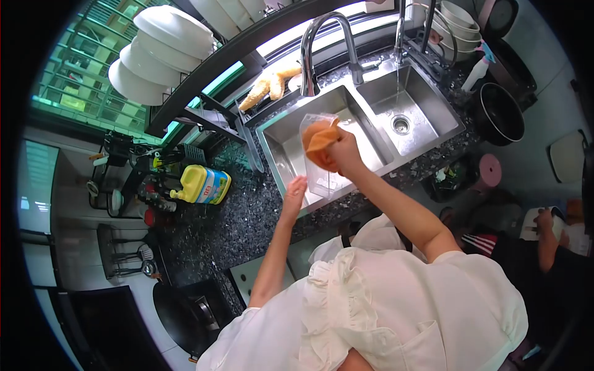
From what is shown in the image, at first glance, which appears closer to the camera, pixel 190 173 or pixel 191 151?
pixel 190 173

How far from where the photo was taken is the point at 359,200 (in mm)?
637

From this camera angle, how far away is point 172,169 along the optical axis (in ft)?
2.340

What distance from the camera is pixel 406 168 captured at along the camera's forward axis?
23.13 inches

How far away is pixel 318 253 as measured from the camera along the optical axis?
530mm

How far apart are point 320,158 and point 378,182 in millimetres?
137

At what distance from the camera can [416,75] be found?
621mm

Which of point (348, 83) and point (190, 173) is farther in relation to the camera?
point (348, 83)

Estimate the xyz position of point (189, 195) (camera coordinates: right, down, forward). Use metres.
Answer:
(-0.457, 0.018, 0.622)

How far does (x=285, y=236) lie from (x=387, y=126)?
2.299ft

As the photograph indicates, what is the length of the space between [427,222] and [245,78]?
2.651 feet

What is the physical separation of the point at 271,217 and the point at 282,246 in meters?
0.260

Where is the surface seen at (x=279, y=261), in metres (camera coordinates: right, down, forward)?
(-0.075, 0.182, 0.460)

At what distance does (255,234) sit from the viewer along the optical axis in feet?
2.427

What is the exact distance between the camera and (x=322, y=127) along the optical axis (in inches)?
14.87

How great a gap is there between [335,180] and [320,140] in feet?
0.839

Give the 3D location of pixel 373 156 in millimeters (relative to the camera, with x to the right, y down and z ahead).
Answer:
(293, -156, 820)

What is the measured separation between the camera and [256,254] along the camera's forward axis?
28.87 inches

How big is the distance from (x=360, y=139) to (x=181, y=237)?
1.109 meters

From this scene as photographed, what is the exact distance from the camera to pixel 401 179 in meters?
0.594
